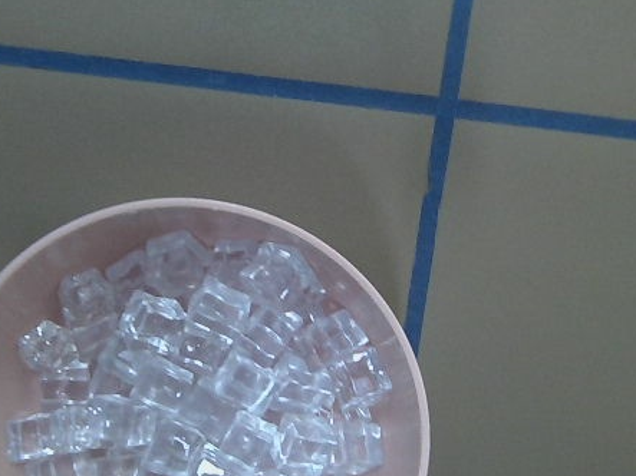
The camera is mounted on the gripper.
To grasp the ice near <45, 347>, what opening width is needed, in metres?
0.024 m.
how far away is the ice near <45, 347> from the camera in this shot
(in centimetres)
31.4 cm.
